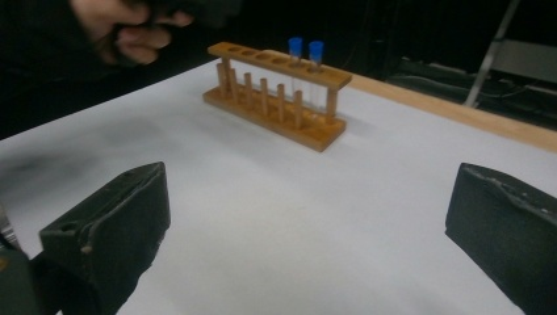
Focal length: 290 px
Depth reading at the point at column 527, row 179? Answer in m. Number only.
0.329
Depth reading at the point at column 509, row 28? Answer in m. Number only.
1.337
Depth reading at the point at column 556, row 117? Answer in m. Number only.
1.498
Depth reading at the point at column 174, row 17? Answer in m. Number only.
0.265
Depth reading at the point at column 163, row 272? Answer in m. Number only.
0.256
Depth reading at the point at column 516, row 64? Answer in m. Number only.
1.389
